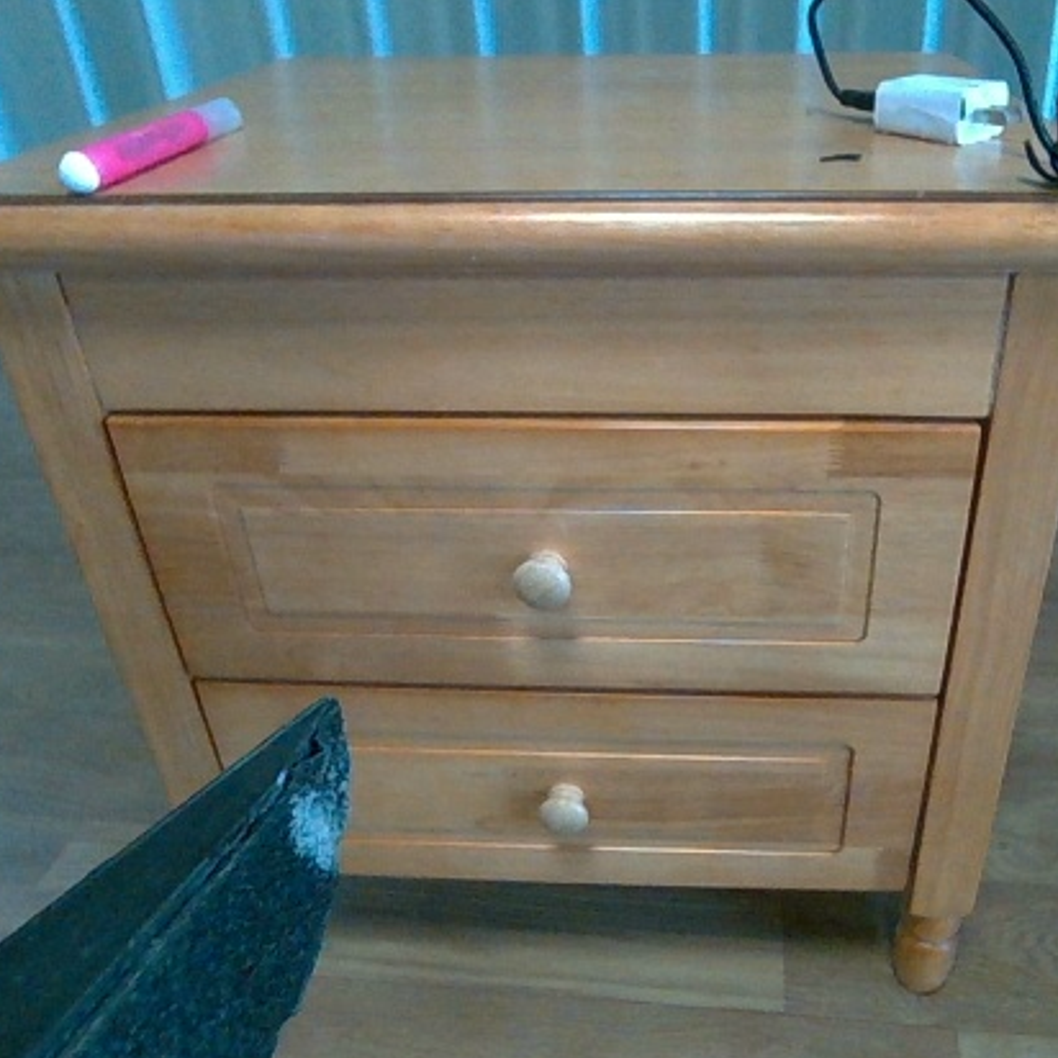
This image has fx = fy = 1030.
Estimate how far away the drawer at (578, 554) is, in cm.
46.9
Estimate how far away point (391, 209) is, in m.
0.377
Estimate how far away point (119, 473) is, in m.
0.452
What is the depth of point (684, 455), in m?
0.429
